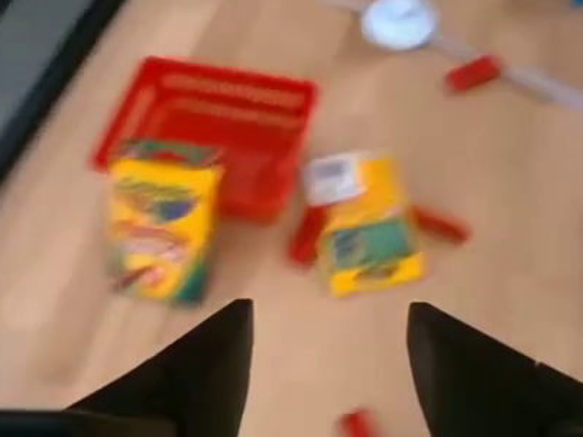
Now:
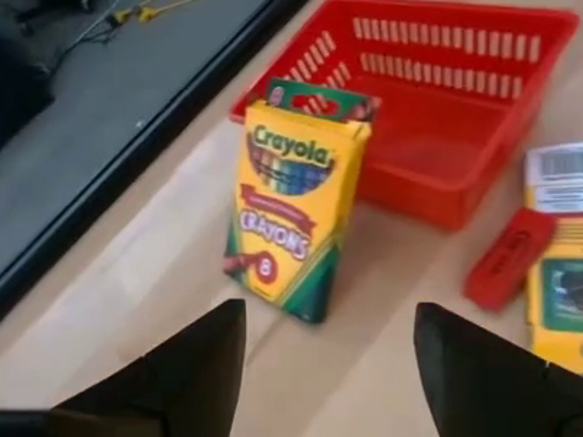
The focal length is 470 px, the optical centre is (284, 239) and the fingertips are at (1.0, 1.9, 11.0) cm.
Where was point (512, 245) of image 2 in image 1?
[308, 227]
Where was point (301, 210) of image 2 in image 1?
[175, 233]
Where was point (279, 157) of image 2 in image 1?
[150, 198]
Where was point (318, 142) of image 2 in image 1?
[181, 185]
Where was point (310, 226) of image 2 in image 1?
[184, 242]
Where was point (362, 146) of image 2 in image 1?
[217, 185]
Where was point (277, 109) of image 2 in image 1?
[140, 162]
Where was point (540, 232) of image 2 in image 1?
[320, 217]
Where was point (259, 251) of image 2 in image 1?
[144, 266]
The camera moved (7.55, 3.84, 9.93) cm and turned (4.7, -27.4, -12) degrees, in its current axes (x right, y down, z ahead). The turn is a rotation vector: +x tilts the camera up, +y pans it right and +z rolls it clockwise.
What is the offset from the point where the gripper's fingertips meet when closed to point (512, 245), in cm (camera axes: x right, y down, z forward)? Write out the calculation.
Same point in image 1: (308, 227)
Lens distortion: small
Without the rotation = (308, 227) rotated by (-4.7, 27.4, 12) degrees = (555, 300)
Parallax in y = 300 - 245 = 55 px
Pixels from centre = 300 - 239 = 61 px
Depth = (focal length · move down - pixels from centre · move ahead) / parallax = (470 · 3.84 - 61 · 9.93) / 55 = (1804.8 - 605.73) / 55 = 1199.07 / 55 = 21.8 cm
Right of the camera = (x - centre x) · depth / focal length = (512 - 284) · 21.8 / 470 = 10.6 cm
Down from the camera = (y - centre y) · depth / focal length = (245 - 239) · 21.8 / 470 = 0.3 cm
From the fingertips = (right, down, depth) - fingertips = (10.6, 0.3, 21.8) - (1.0, 1.9, 11.0) = (9.6, -1.6, 10.8) cm
Would the fingertips close on that exact spot? no
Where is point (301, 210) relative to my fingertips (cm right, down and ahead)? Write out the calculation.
Same point in image 1: (175, 233)
Lens distortion: small
Without the rotation = (175, 233) rotated by (-4.7, 27.4, 12) degrees = (402, 273)
Parallax in x = 402 - 301 = 101 px
Pixels from centre = 402 - 284 = 118 px
Depth = (focal length · move right - pixels from centre · move ahead) / parallax = (470 · 7.55 - 118 · 9.93) / 101 = (3548.5 - 1171.74) / 101 = 2376.76 / 101 = 23.5 cm
Right of the camera = (x - centre x) · depth / focal length = (301 - 284) · 23.5 / 470 = 0.8 cm
Down from the camera = (y - centre y) · depth / focal length = (210 - 239) · 23.5 / 470 = -1.4 cm
From the fingertips = (right, down, depth) - fingertips = (0.8, -1.4, 23.5) - (1.0, 1.9, 11.0) = (-0.2, -3.3, 12.5) cm
Would the fingertips close on that exact spot? no
